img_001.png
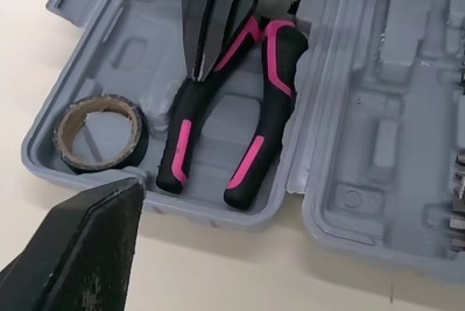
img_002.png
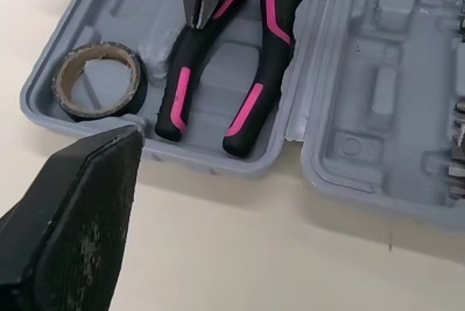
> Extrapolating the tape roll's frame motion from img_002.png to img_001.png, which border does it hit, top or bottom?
Bottom
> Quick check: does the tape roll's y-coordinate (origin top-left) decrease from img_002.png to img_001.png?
No
